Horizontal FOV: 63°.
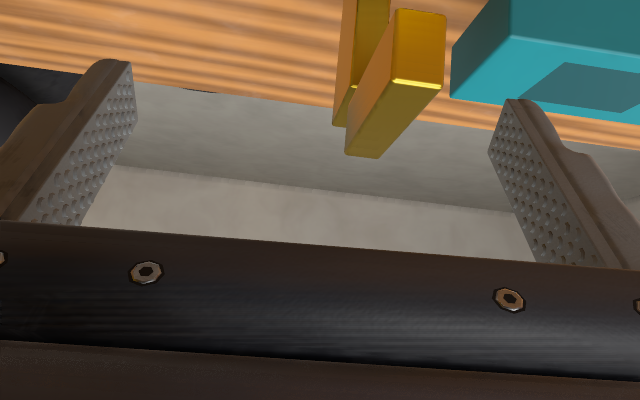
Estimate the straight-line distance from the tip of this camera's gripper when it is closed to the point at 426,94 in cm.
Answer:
5.3

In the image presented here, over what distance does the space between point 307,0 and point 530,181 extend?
1.103ft

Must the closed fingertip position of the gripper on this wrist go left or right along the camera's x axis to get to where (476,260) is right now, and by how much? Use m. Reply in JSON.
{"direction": "right", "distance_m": 0.024}

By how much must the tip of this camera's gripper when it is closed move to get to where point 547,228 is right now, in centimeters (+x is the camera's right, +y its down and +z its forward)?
(5.5, 3.5, -3.5)

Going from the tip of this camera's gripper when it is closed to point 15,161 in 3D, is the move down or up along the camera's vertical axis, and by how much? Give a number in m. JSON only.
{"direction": "down", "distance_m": 0.020}

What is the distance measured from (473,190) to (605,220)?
451.1 centimetres

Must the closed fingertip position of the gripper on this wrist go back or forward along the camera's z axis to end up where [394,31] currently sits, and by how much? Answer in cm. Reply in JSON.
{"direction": "forward", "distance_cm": 3.0}

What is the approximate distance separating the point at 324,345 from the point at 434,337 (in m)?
0.014

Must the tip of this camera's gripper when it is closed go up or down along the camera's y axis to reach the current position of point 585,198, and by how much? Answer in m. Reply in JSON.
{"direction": "down", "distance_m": 0.028}

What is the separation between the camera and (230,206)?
484.8cm

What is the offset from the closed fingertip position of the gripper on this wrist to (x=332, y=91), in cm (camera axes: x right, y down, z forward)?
(1.5, -9.6, 44.0)

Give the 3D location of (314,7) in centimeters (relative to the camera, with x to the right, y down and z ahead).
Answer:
(-0.5, -15.9, 43.5)

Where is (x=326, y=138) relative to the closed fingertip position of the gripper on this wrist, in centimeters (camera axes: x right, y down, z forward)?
(4.3, -37.5, 328.6)

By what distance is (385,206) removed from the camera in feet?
16.513

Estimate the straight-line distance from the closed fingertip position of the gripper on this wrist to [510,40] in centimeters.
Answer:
17.2

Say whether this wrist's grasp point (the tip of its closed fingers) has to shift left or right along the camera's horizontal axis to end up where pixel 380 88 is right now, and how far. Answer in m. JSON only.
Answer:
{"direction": "right", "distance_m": 0.024}

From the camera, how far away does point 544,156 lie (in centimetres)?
13.3

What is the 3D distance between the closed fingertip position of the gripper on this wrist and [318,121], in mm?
3014

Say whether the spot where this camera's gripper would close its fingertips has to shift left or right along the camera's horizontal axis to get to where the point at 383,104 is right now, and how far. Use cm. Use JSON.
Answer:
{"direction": "right", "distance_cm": 2.5}

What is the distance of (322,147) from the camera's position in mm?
3652
